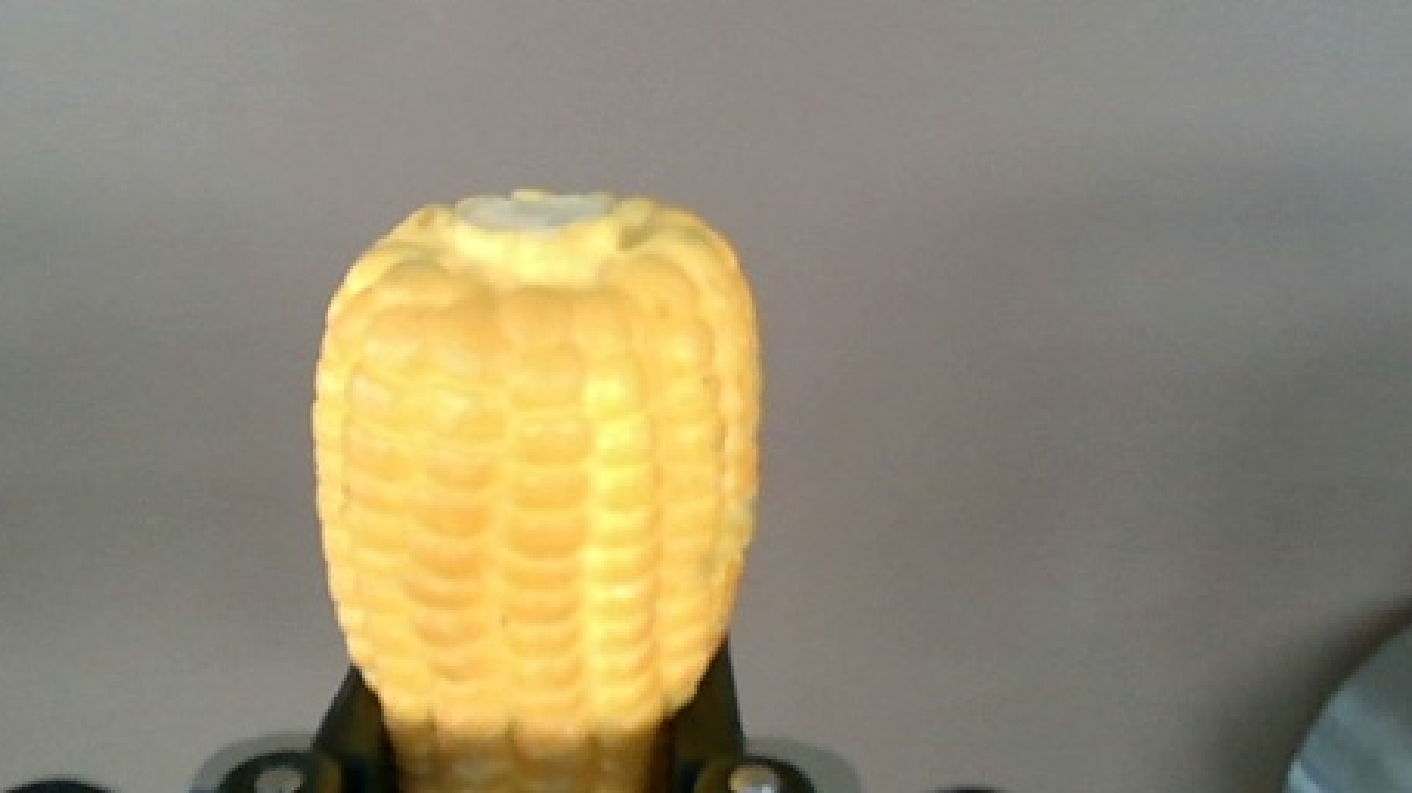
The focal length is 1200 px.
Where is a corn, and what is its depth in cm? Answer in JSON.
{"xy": [540, 382], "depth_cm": 11.5}
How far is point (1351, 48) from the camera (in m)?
0.407
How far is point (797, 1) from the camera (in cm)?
41.3
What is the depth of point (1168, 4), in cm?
40.7
